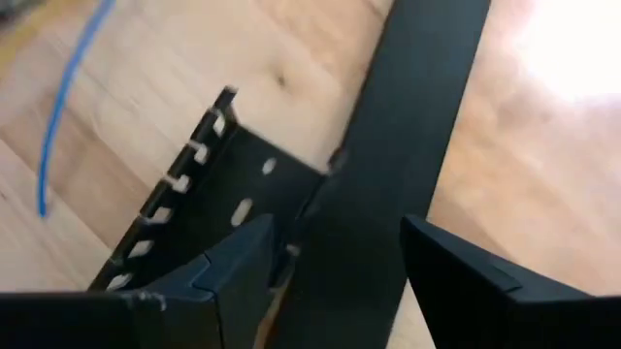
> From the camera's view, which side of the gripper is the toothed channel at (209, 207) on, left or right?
left
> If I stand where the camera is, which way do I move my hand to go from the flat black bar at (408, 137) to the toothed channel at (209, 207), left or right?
left
